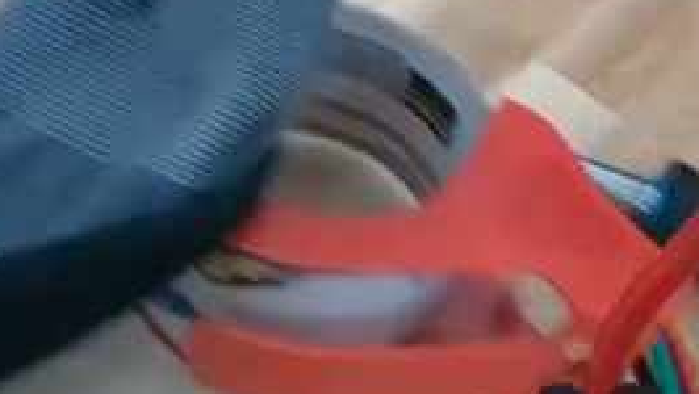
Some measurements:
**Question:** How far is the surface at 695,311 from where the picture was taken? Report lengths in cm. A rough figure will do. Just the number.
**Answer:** 25

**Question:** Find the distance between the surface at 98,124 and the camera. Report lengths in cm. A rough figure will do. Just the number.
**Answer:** 17

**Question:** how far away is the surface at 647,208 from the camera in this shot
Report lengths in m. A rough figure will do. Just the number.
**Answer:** 0.25

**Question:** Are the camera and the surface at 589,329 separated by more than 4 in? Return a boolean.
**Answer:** true

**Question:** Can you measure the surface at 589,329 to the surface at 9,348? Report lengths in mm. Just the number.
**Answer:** 109

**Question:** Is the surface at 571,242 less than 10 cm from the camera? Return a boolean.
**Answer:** false

